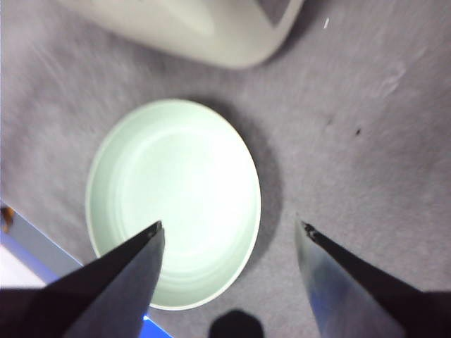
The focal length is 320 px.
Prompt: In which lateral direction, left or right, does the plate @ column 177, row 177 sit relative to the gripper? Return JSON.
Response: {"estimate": "left"}

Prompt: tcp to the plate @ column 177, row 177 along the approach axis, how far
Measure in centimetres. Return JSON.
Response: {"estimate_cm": 19.0}

